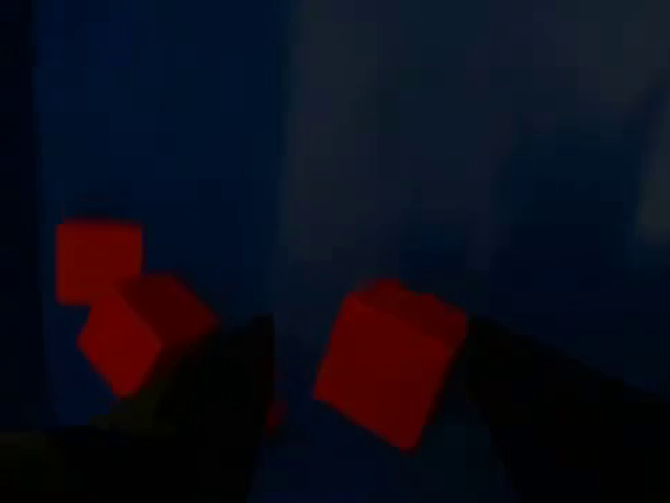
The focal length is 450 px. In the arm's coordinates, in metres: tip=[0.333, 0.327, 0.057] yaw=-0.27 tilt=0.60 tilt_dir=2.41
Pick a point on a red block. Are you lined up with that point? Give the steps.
Red block: at (390, 359)
Spot straight below the gripper: (377, 334)
Gap right in the image ≈ 0.004 m
Gap up in the image ≈ -0.005 m
Image right, in the arm's axes = (cos(yaw), sin(yaw)) = (cos(-0.27), sin(-0.27)) = (0.964, -0.267)
Image up, in the arm's axes = (-sin(yaw), cos(yaw)) = (0.267, 0.964)
Move = gap right × image right + gap up × image up = 0.004 × (0.964, -0.267) + (-0.005) × (0.267, 0.964) = (0.003, -0.006) m
Target = tip + move = (0.333, 0.327) + (0.003, -0.006) = (0.336, 0.321) m
Distance to move = √(0.003² + (-0.006)²) = 0.007 m
Lined up (within 0.02 m)? 0.007 < 0.02, so yes
